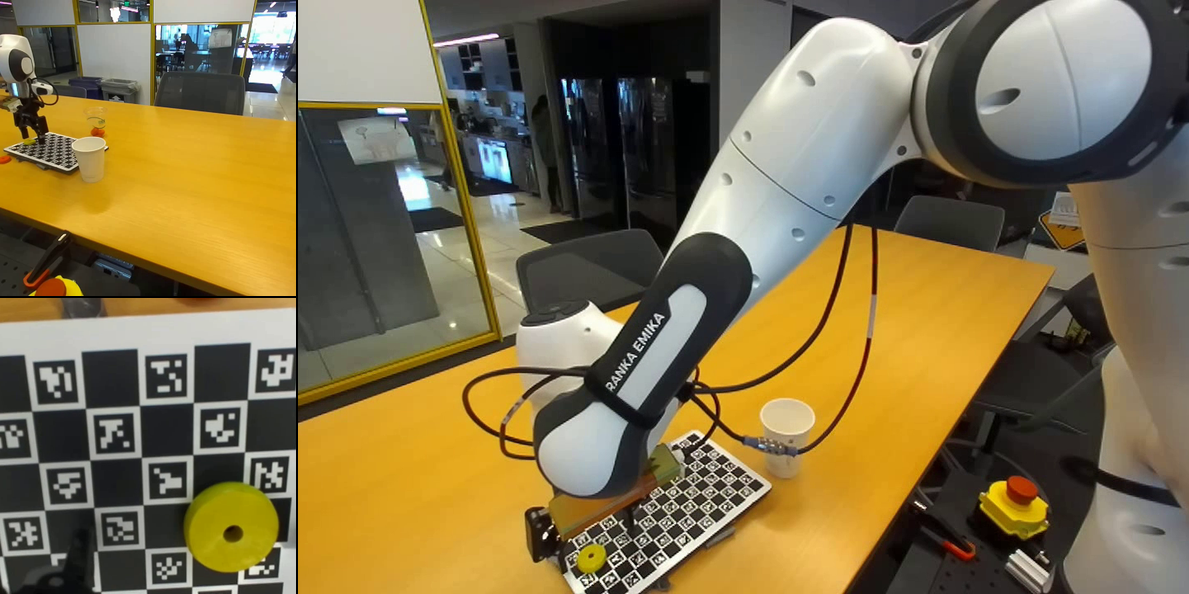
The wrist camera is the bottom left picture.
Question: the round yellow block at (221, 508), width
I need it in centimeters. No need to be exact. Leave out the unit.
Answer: 4

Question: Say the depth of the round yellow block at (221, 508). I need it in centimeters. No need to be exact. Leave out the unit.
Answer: 15

